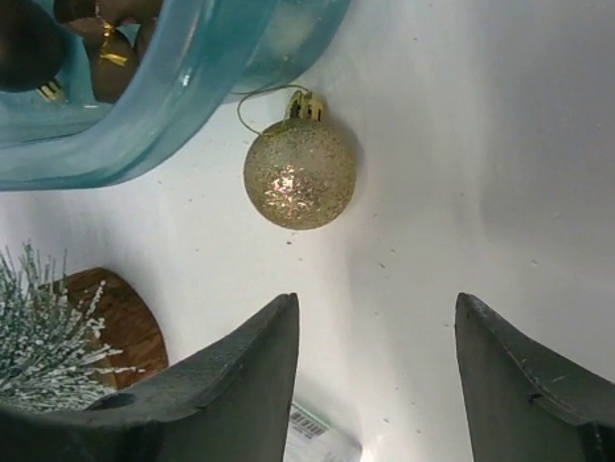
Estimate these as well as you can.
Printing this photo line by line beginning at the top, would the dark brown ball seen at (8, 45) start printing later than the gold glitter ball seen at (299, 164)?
no

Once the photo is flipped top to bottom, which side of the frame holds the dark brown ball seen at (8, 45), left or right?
left

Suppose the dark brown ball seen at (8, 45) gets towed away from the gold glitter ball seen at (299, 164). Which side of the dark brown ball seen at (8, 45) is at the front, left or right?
left

